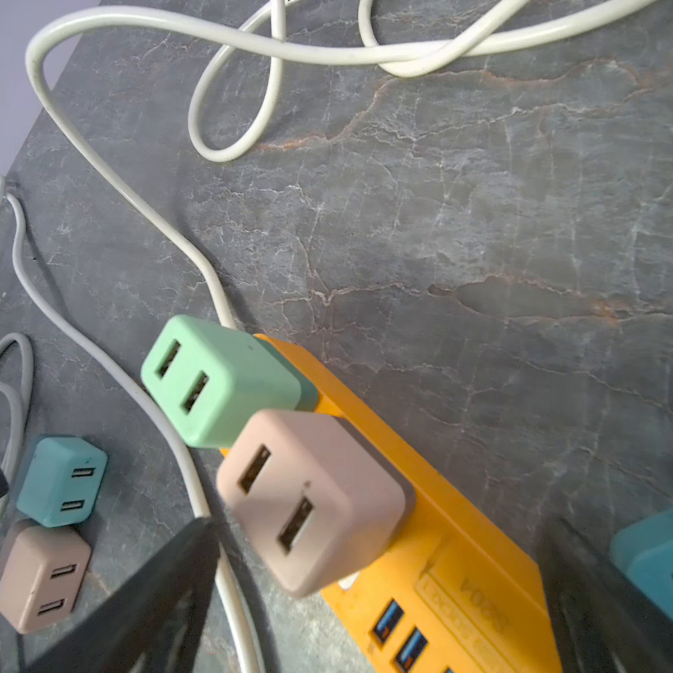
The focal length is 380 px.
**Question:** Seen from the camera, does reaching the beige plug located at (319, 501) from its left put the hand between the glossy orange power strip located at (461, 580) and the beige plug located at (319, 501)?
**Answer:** No

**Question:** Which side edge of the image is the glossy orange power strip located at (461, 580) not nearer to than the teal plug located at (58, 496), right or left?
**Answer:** Left

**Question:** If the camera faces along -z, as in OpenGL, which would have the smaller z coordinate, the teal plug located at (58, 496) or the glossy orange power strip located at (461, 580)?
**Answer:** The teal plug

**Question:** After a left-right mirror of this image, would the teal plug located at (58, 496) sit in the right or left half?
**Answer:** Right

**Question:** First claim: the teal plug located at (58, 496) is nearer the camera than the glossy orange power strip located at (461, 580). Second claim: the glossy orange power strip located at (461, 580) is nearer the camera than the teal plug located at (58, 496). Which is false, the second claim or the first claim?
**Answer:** The first claim

